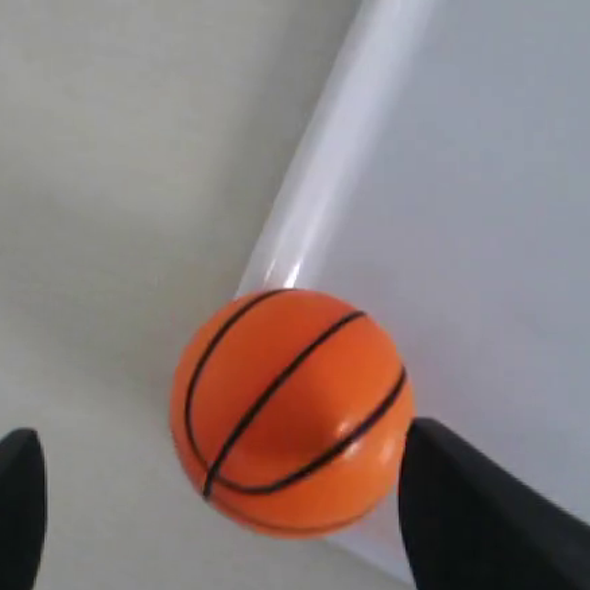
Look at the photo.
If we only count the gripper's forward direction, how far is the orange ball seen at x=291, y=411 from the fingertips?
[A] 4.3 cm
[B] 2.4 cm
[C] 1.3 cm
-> B
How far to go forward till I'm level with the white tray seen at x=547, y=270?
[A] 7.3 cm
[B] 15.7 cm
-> A
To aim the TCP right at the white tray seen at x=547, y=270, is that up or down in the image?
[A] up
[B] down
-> A
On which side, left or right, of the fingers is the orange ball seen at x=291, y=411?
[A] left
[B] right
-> B
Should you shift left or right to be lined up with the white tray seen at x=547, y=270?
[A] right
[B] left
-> A
